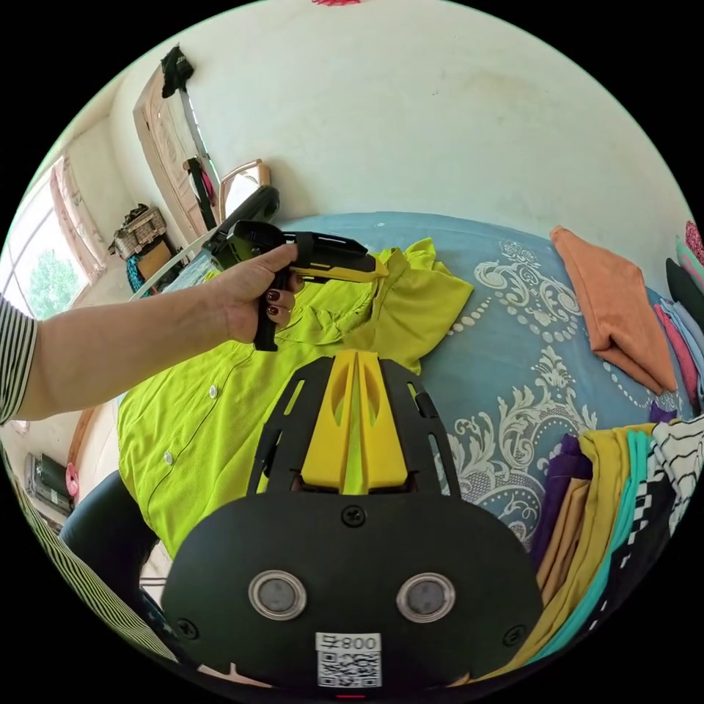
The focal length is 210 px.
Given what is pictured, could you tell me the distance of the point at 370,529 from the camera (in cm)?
4.1

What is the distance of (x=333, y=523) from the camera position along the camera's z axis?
0.139 feet

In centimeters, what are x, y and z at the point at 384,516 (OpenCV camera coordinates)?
(0.7, 4.0, 4.4)

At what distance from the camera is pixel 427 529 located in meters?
0.040

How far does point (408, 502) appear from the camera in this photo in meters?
0.047

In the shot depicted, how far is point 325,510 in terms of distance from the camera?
0.148 ft

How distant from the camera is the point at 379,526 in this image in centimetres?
4.2

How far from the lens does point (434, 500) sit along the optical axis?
0.154 feet

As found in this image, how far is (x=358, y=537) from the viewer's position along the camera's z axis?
0.129ft

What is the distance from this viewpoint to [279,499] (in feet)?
0.153

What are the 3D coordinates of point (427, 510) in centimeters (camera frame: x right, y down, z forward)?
(1.9, 4.0, 4.4)
